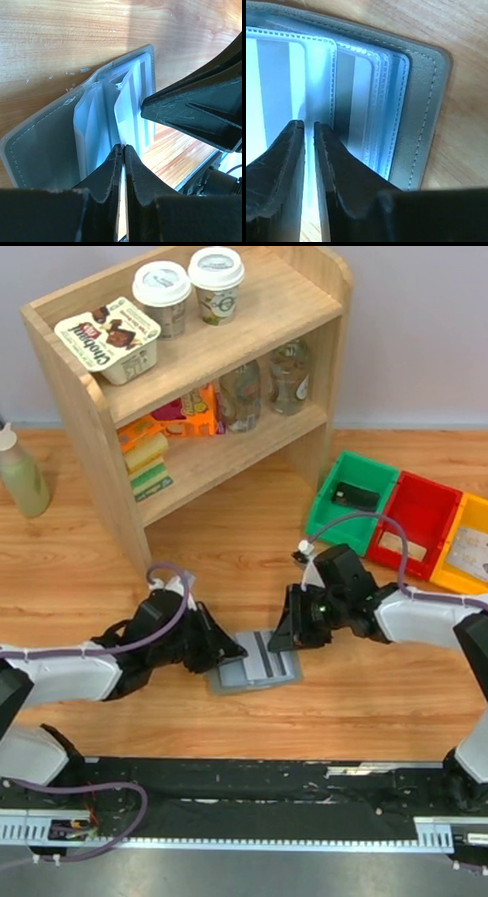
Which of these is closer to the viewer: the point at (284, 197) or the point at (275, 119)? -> Between the point at (284, 197) and the point at (275, 119), the lens is nearest to the point at (284, 197).
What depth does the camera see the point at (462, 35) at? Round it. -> The camera sees the point at (462, 35) at a depth of 12 centimetres.
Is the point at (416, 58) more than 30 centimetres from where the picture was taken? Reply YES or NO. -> NO
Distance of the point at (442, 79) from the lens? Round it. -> The point at (442, 79) lies at roughly 13 centimetres from the camera.
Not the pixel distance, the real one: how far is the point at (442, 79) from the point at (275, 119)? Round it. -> The point at (275, 119) lies at a distance from the point at (442, 79) of about 7 centimetres.
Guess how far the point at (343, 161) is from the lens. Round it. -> The camera is separated from the point at (343, 161) by 10 centimetres.
